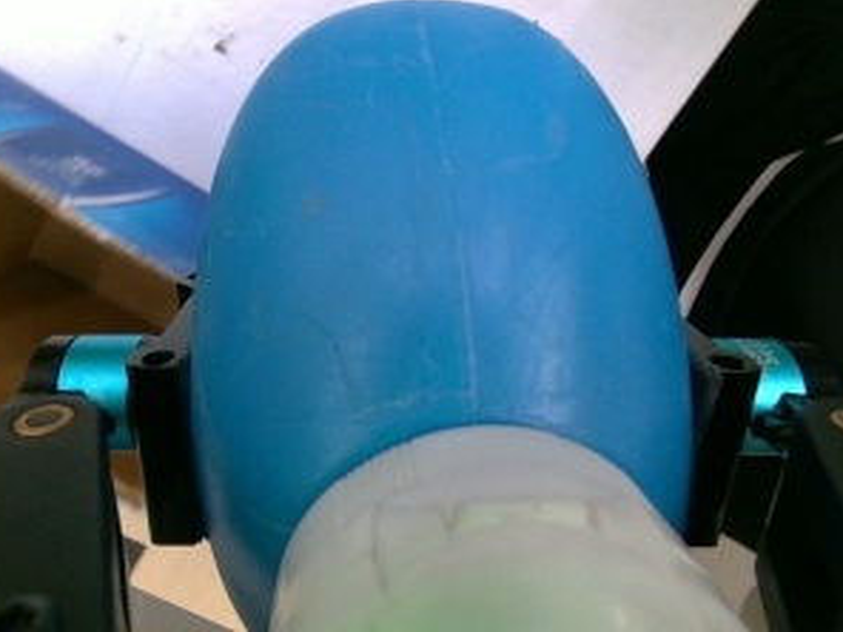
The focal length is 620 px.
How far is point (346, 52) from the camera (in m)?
0.086
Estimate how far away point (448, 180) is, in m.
0.075
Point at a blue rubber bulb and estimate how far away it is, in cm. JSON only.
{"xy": [437, 291], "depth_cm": 7.1}
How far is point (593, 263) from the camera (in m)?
0.075
